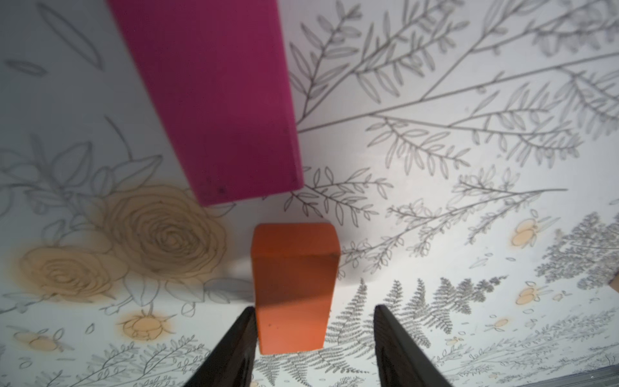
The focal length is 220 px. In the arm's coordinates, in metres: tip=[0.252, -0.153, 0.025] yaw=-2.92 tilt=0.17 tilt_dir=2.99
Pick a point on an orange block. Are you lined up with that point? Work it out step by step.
Orange block: pixel (295, 288)
Going straight down, the gripper lands at: (312, 314)
Gap right in the picture ≈ -0.007 m
Gap up in the picture ≈ 0.022 m
Picture right, in the arm's axes = (cos(yaw), sin(yaw)) = (cos(-2.92), sin(-2.92)) = (-0.976, -0.220)
Picture up, in the arm's axes = (-sin(yaw), cos(yaw)) = (0.220, -0.976)
Move = gap right × picture right + gap up × picture up = -0.007 × (-0.976, -0.220) + 0.022 × (0.220, -0.976) = (0.012, -0.020) m
New position = tip + move = (0.252, -0.153) + (0.012, -0.020) = (0.264, -0.173) m
Length of the move = √(0.012² + (-0.020)²) = 0.023 m
Lined up (within 0.02 m)? 0.023 ≥ 0.02, so no
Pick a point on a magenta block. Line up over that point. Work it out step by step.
Magenta block: pixel (214, 100)
Going straight down, the gripper lands at: (312, 314)
Gap right in the picture ≈ -0.022 m
Gap up in the picture ≈ 0.084 m
Picture right, in the arm's axes = (cos(yaw), sin(yaw)) = (cos(-2.92), sin(-2.92)) = (-0.976, -0.220)
Picture up, in the arm's axes = (-sin(yaw), cos(yaw)) = (0.220, -0.976)
Move = gap right × picture right + gap up × picture up = -0.022 × (-0.976, -0.220) + 0.084 × (0.220, -0.976) = (0.040, -0.077) m
New position = tip + move = (0.252, -0.153) + (0.040, -0.077) = (0.292, -0.230) m
Length of the move = √(0.040² + (-0.077)²) = 0.087 m
Already lined up (within 0.02 m)? 0.087 ≥ 0.02, so no
